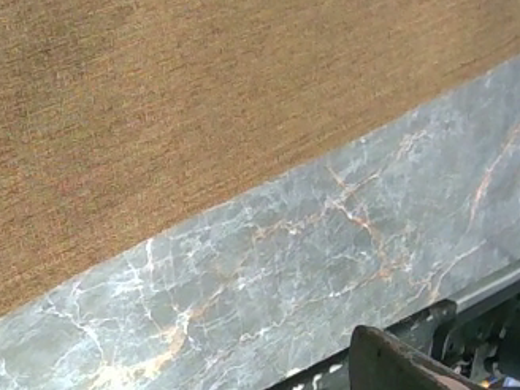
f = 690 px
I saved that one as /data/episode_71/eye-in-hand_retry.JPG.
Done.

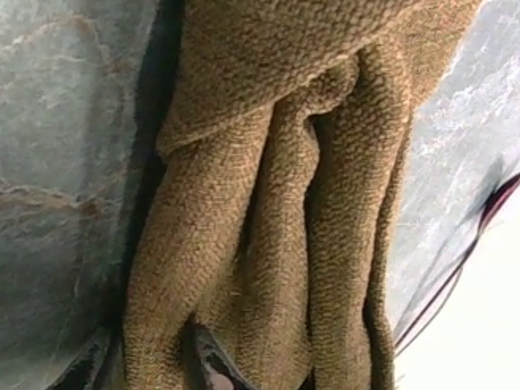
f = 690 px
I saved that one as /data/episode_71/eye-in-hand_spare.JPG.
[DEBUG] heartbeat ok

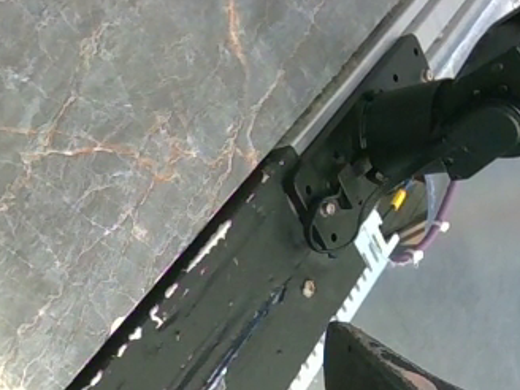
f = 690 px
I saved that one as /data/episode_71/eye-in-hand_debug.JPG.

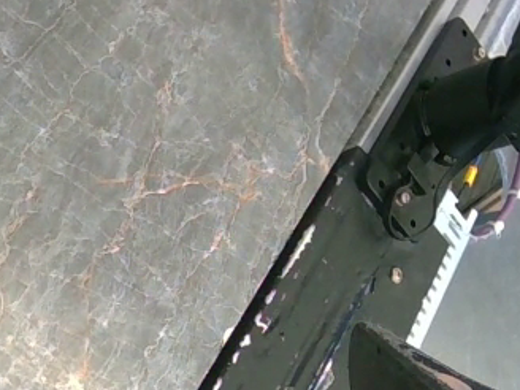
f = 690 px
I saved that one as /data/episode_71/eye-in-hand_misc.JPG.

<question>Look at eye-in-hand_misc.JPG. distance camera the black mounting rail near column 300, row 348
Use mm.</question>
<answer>432</answer>
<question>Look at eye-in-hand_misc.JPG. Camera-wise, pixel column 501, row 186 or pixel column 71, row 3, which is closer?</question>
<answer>pixel column 71, row 3</answer>
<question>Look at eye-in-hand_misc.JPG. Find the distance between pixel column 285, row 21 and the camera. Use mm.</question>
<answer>481</answer>
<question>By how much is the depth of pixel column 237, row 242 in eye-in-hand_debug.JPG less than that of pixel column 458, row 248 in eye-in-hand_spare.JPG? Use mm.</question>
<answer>110</answer>
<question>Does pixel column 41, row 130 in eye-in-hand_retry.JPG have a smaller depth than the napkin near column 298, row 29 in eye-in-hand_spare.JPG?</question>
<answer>no</answer>
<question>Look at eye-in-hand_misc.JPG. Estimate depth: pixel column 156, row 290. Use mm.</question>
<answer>373</answer>
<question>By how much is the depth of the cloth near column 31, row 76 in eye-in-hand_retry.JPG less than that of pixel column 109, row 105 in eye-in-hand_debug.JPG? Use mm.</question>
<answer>139</answer>
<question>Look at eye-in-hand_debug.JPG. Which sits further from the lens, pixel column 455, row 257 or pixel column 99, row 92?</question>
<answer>pixel column 455, row 257</answer>
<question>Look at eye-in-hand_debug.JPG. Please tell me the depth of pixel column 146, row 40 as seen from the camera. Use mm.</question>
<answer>380</answer>
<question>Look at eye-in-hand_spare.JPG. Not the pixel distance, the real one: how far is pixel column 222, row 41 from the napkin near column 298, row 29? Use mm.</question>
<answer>11</answer>
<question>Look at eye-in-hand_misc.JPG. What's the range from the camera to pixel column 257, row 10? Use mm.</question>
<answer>466</answer>
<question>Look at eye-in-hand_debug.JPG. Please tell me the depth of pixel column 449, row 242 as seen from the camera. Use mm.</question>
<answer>606</answer>
